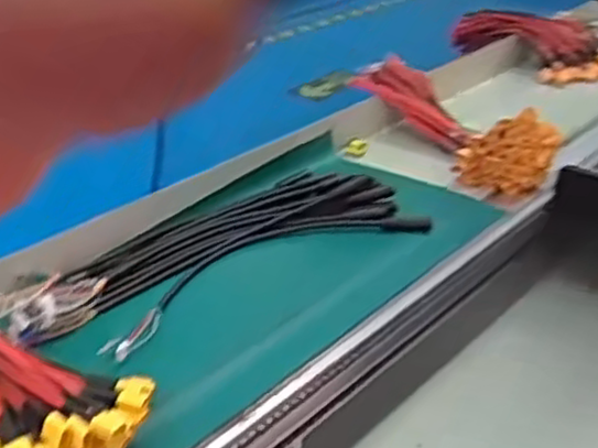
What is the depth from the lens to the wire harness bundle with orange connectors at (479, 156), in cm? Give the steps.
Edge pixels: (349, 84), (553, 162)
Real size parallel to the image plane ≈ 25.7 cm
Apparent size = √((553 − 349)² + (162 − 84)²) = 218 px
Focal length ≈ 820 px
Depth = focal length × real size / apparent size = 820 × 25.7 / 218 = 96.7 cm
